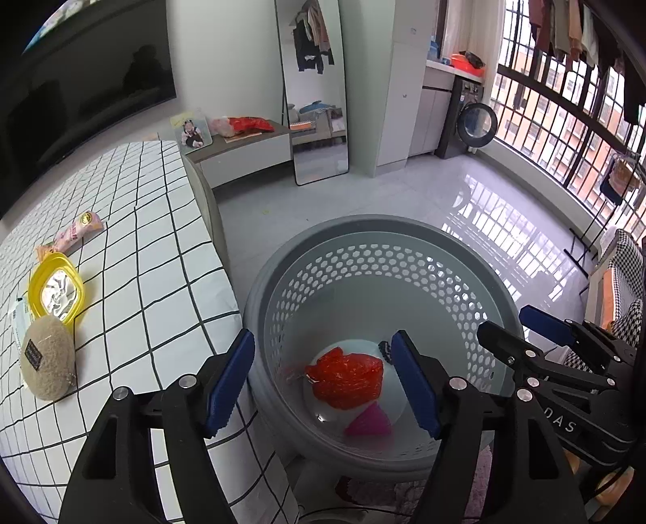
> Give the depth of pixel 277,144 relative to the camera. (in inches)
49.0
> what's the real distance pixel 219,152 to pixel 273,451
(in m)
1.296
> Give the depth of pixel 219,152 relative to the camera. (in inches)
42.9
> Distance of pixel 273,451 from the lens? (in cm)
15.0
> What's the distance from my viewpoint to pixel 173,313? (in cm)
15.5
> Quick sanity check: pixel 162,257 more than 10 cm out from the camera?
yep
